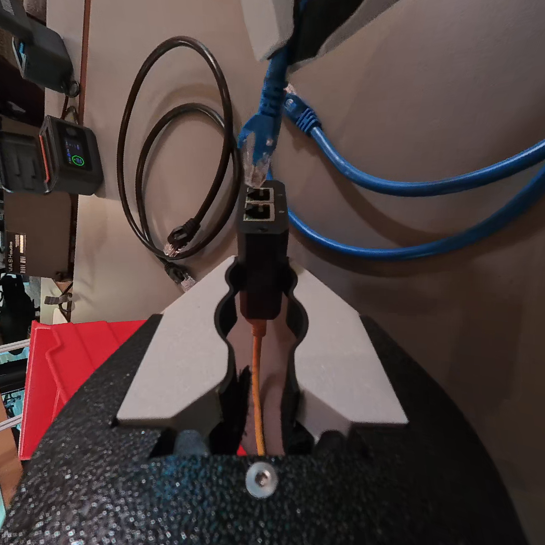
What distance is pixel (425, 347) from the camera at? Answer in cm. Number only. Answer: 13.7
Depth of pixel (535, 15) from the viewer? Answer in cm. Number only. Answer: 11.4
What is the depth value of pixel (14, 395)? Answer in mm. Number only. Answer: 2312
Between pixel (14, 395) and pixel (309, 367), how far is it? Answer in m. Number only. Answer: 3.419
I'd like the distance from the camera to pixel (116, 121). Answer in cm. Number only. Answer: 31.5
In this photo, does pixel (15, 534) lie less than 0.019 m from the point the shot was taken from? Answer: Nope
